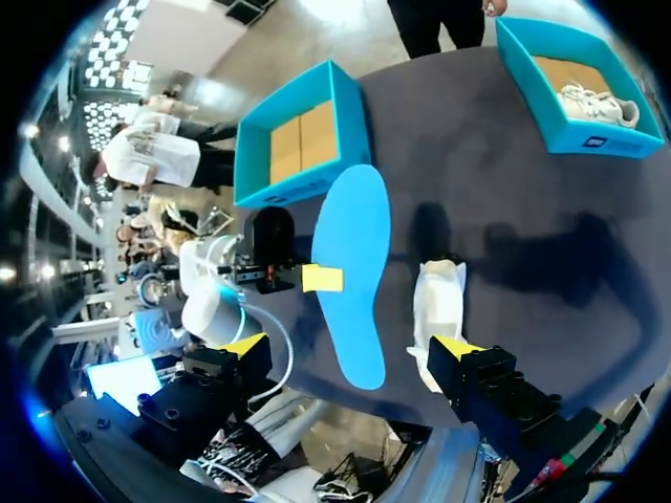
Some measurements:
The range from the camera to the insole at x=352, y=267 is 21 centimeters.
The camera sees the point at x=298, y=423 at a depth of 127 centimeters.
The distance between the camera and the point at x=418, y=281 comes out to 36 centimeters.
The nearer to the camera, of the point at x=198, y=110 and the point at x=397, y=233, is the point at x=397, y=233.
